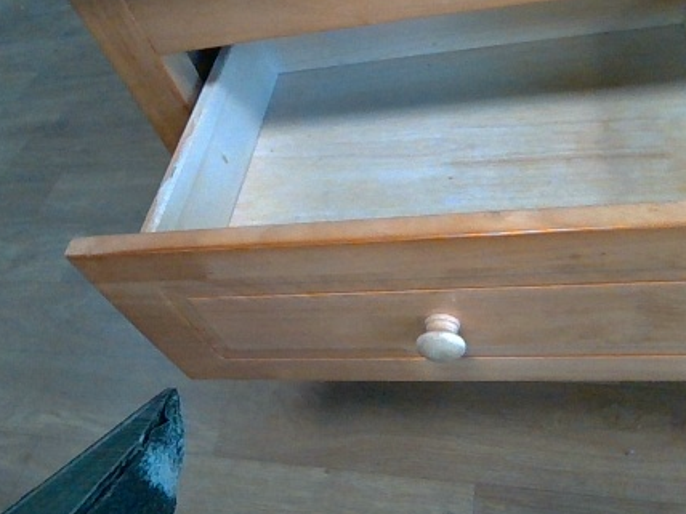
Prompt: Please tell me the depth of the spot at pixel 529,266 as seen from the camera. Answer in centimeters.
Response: 27.9

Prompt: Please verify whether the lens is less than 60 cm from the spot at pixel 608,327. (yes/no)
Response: yes

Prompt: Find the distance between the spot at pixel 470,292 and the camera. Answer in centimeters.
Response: 30.0

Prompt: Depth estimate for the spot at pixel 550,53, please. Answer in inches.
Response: 19.0

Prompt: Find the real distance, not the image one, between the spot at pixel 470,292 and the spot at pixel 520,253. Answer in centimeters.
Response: 3.6

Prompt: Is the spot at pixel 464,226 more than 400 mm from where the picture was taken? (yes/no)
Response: no

